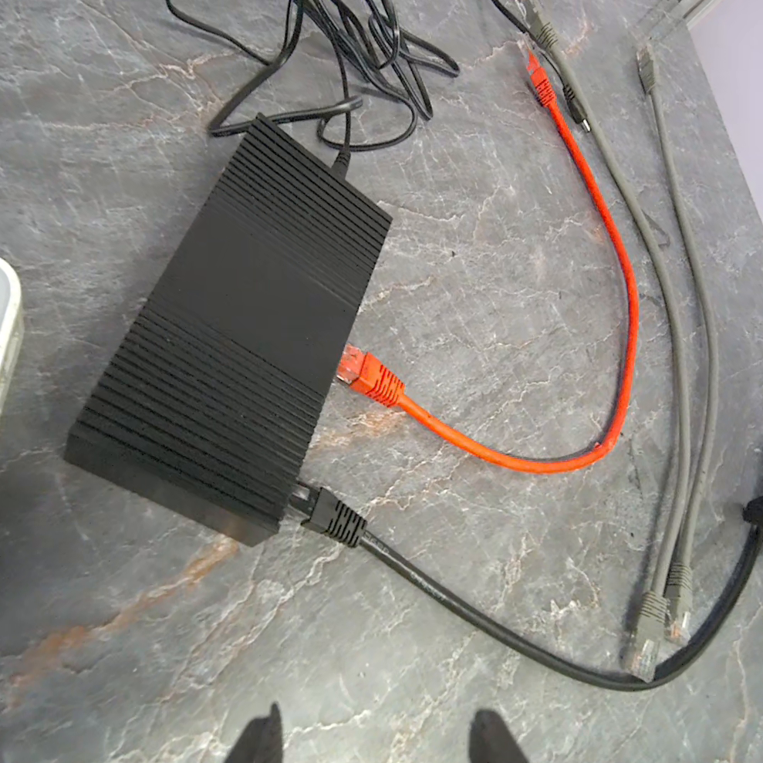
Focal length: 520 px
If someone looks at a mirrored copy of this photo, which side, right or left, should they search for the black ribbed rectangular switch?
right
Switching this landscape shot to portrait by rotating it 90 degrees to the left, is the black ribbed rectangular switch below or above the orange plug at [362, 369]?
below
